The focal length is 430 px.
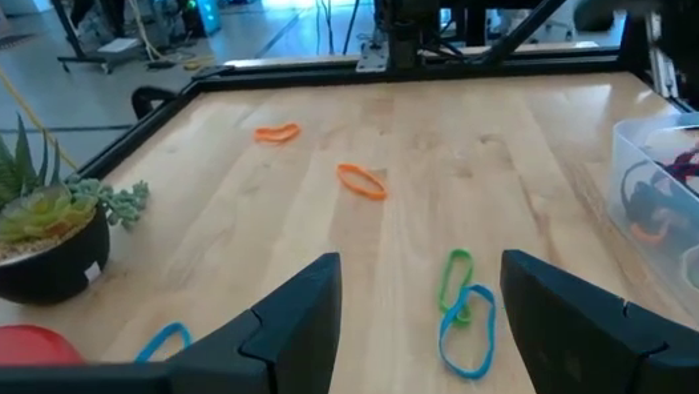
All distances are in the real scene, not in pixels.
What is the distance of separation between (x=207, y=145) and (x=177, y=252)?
0.705 feet

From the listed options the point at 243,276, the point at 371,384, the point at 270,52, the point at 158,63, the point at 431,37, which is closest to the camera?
the point at 371,384

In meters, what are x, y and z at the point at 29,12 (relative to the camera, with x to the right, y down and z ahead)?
(-3.585, -2.076, 5.031)

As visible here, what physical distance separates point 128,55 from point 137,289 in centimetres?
426.5

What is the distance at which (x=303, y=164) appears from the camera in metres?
0.507

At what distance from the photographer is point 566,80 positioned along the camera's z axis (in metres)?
0.636

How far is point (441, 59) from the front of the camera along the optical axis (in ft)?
2.346

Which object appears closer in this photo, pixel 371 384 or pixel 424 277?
pixel 371 384

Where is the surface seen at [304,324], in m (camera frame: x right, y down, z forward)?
(-0.007, 0.021, 0.073)

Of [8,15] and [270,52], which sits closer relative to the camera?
[270,52]

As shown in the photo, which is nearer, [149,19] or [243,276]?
[243,276]

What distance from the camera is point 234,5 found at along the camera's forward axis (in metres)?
5.338

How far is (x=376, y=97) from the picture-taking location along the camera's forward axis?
0.655 meters

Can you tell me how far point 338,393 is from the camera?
264 mm

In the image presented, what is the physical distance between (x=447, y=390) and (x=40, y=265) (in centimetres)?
29.8

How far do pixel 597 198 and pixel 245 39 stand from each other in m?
4.150

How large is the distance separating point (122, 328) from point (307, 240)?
0.507ft

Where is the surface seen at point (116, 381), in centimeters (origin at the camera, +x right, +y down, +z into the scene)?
(-1.9, 1.5, 3.7)

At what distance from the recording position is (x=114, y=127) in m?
2.876

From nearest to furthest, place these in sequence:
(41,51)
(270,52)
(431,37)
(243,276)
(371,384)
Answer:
(371,384) < (243,276) < (431,37) < (270,52) < (41,51)

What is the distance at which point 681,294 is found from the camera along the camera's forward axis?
28.0 centimetres

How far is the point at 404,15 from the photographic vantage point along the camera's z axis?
0.660 meters
